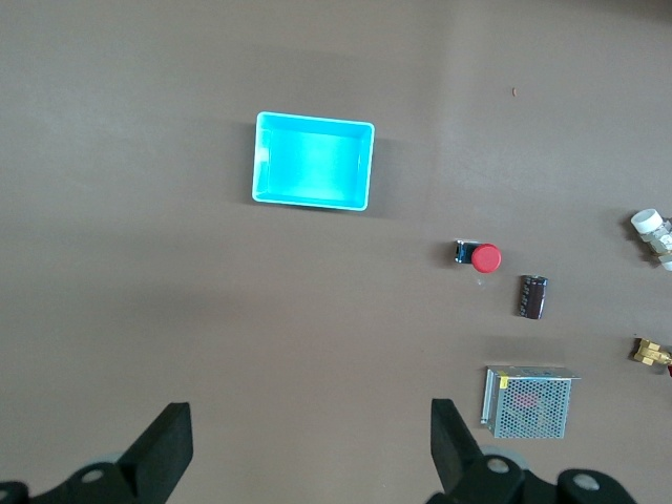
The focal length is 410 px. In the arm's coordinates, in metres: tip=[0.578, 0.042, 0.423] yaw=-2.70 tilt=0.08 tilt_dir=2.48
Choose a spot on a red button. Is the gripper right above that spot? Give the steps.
Red button: pixel (486, 257)
Spot straight below the gripper: (321, 253)
Error right in the image ≈ 0.213 m
Error up in the image ≈ 0.000 m
Image right, in the arm's axes = (cos(yaw), sin(yaw)) = (cos(-2.70), sin(-2.70)) = (-0.904, -0.427)
Image up, in the arm's axes = (-sin(yaw), cos(yaw)) = (0.427, -0.904)
Move = error right × image right + error up × image up = 0.213 × (-0.904, -0.427) + 0.000 × (0.427, -0.904) = (-0.193, -0.091) m
Target = tip + move = (0.578, 0.042) + (-0.193, -0.091) = (0.385, -0.049) m
Length of the move = √((-0.193)² + (-0.091)²) = 0.213 m
Lined up (within 0.02 m)? 0.213 ≥ 0.02, so no
